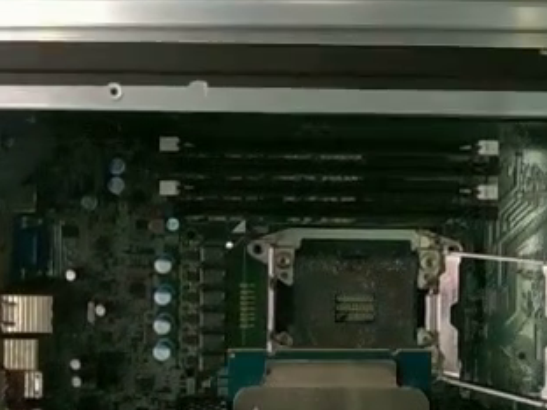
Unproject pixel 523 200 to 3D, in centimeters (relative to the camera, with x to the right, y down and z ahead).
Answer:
(12.1, -0.2, 33.5)

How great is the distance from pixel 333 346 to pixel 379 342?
2.2cm

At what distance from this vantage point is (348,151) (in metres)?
0.334

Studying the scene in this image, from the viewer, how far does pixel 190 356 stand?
34.2cm

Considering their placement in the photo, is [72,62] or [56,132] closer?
[72,62]

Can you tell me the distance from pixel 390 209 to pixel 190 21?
0.459 feet

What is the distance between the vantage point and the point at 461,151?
1.086 ft

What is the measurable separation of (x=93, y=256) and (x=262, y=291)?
0.083 m

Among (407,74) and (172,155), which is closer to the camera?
(407,74)

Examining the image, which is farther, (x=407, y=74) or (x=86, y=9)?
(x=86, y=9)

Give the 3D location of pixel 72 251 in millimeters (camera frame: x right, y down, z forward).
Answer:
(-97, 22, 340)

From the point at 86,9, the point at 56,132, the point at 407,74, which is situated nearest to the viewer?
the point at 407,74

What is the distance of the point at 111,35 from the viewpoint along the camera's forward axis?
14.02 inches

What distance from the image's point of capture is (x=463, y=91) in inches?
7.30

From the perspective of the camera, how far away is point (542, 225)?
0.336 metres

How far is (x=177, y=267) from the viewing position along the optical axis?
1.113ft

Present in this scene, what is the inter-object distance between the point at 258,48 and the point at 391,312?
189 millimetres

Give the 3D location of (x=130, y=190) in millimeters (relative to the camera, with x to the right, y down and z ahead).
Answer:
(-68, -8, 337)

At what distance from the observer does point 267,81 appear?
186 mm

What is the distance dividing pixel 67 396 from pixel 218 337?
77 millimetres

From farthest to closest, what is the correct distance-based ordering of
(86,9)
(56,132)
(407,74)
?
(86,9)
(56,132)
(407,74)

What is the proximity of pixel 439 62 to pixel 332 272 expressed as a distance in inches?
6.63

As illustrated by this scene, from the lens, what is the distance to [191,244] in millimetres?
338
